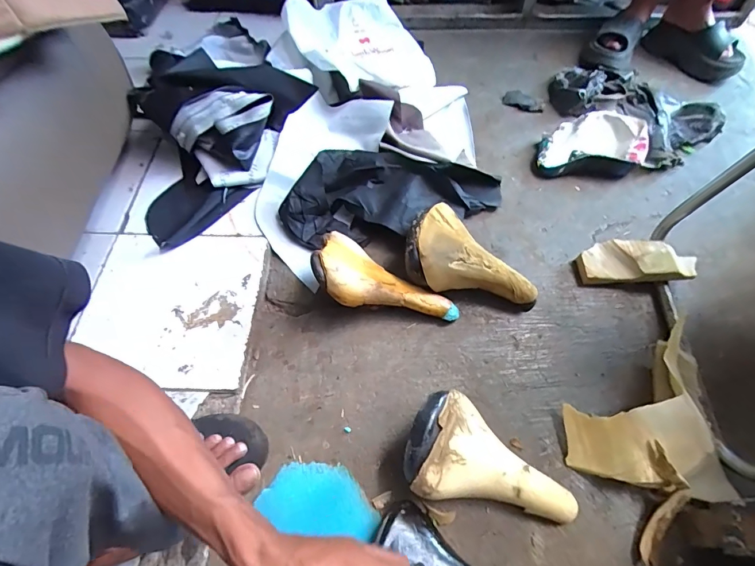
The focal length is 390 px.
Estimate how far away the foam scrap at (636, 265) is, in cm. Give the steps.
Opposite edges: (576, 263), (695, 257)
True size ≈ 20.9 cm
Size in the image = √((695 − 576)² + (263 − 257)²) = 119 px
Distance = focal length × true size / size in the image = 390 × 20.9 / 119 = 68.5 cm
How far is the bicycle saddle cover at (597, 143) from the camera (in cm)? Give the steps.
Opposite edges: (535, 146), (648, 146)
True size ≈ 24.1 cm
Size in the image = 648 − 535 = 113 px
Distance = focal length × true size / size in the image = 390 × 24.1 / 113 = 83.2 cm
